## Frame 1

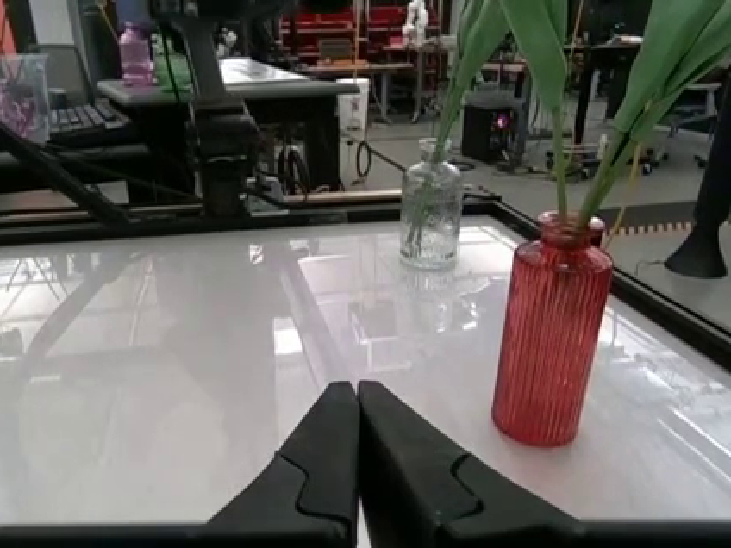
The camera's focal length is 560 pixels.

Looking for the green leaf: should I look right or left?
right
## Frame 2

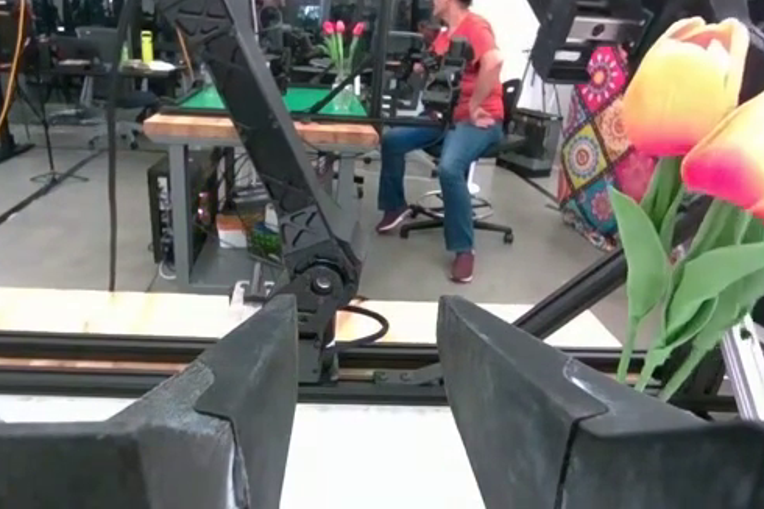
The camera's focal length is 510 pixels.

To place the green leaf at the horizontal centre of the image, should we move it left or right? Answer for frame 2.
left
